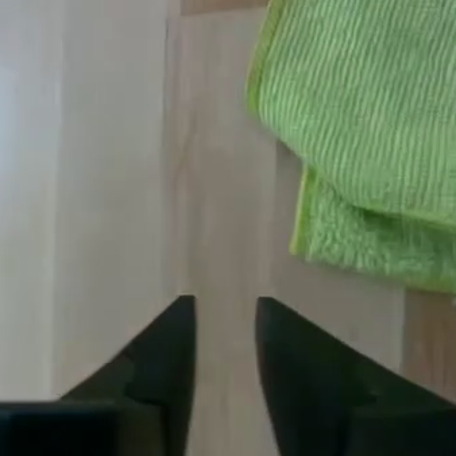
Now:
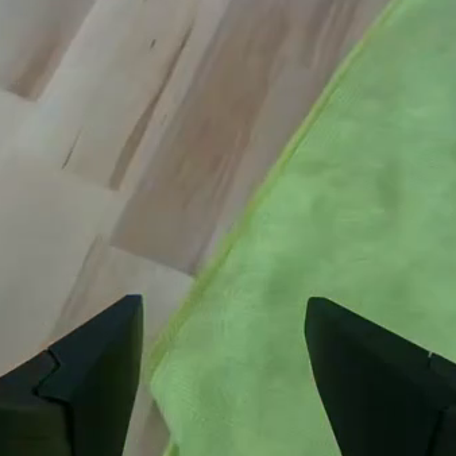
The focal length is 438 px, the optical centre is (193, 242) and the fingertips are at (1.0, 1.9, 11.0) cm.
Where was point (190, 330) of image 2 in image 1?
[286, 37]
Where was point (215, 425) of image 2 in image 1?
[340, 123]
